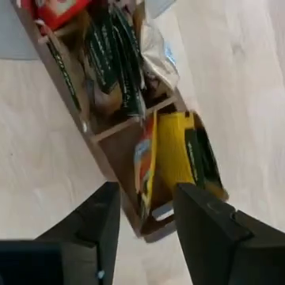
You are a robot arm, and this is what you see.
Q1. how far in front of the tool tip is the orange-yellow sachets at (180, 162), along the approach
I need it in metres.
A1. 0.047 metres forward.

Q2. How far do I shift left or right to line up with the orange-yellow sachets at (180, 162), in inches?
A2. I'd say 1.0 inches to the right.

